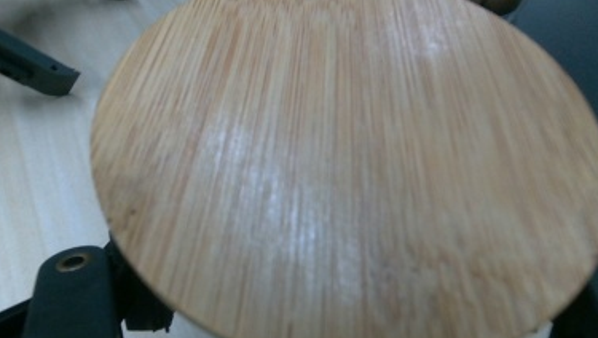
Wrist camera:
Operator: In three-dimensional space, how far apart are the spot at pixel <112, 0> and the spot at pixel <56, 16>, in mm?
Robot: 38
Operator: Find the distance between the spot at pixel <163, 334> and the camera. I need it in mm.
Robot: 126
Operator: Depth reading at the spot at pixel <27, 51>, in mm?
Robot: 163
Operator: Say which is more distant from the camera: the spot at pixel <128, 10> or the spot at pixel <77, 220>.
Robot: spot at pixel <128, 10>
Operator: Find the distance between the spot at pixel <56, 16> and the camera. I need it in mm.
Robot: 228
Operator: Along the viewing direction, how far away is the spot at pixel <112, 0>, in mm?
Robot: 239
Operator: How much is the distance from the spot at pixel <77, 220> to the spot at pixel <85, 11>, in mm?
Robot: 165
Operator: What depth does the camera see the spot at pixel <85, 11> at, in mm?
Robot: 232
